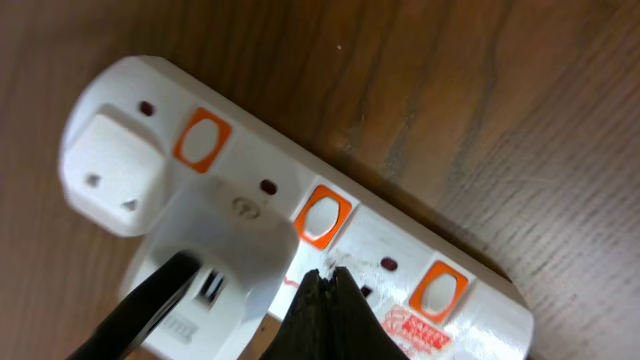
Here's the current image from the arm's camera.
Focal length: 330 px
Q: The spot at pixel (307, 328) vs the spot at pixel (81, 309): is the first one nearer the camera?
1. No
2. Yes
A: 2
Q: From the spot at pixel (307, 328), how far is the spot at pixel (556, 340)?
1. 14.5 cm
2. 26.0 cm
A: 1
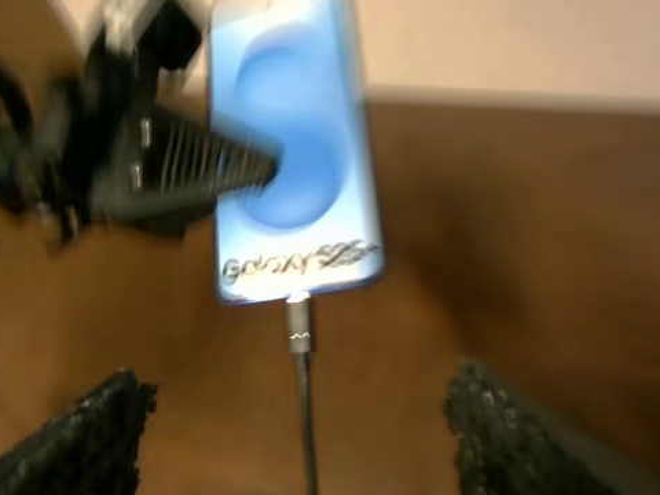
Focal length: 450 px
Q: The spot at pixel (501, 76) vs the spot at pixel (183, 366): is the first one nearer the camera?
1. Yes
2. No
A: 2
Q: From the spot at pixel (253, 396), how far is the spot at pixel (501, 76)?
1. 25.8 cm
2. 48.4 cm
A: 2
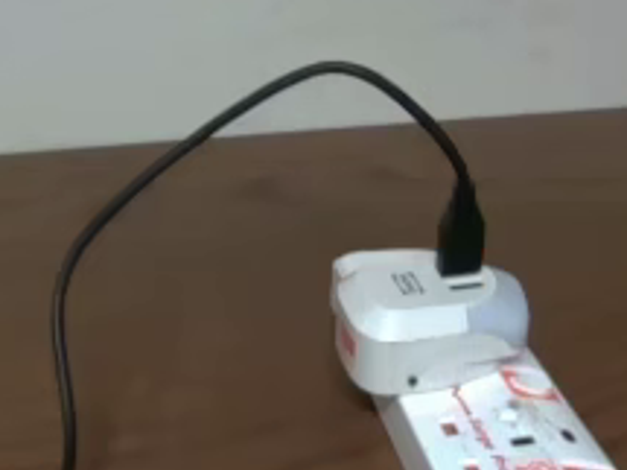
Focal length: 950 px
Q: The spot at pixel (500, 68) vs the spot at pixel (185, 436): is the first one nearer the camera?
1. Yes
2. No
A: 2
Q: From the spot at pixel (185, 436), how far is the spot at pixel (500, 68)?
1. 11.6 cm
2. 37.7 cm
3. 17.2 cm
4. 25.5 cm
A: 2
